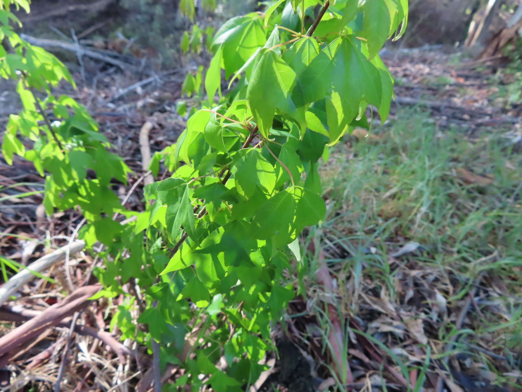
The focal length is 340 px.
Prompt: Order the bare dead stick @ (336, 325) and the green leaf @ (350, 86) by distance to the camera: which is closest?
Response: green leaf

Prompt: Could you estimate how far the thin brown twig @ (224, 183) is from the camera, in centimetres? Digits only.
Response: 37.7

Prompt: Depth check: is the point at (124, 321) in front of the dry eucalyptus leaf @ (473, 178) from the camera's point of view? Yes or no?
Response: Yes.

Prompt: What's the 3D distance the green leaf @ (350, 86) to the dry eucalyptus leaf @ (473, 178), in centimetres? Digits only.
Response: 103.5

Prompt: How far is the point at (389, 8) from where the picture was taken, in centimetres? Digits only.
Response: 28.3

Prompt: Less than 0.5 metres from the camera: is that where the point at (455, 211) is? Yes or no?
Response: No.

